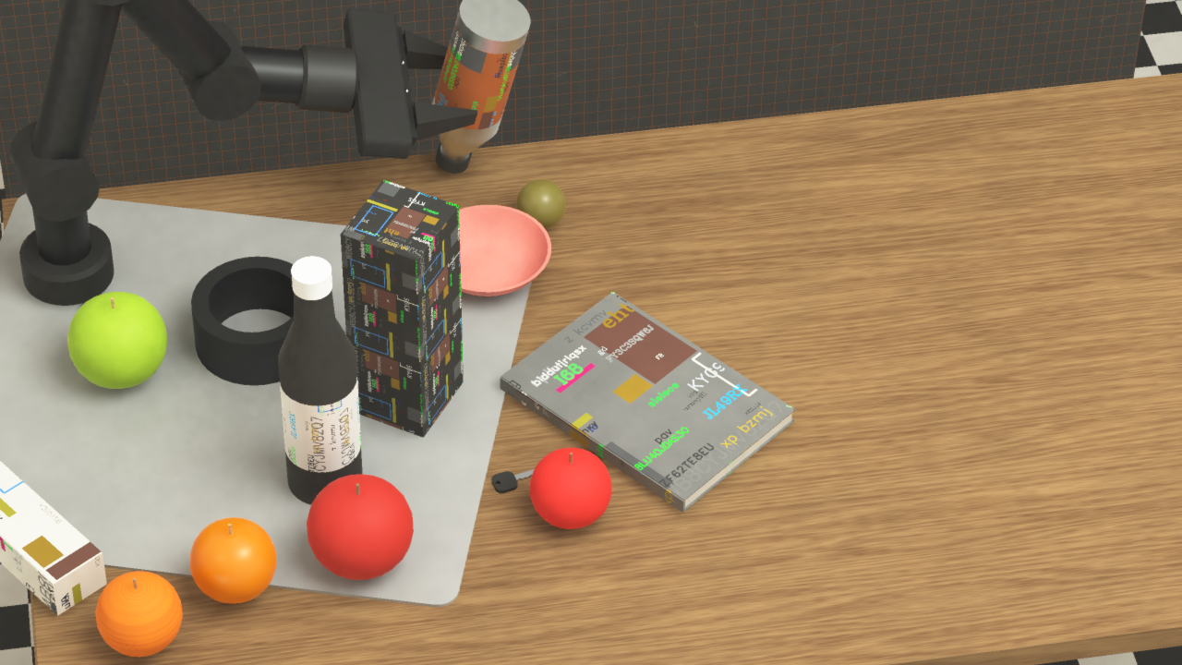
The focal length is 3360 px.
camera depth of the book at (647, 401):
2.7 m.
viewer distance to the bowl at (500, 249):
2.9 m.
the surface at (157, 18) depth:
2.7 m.
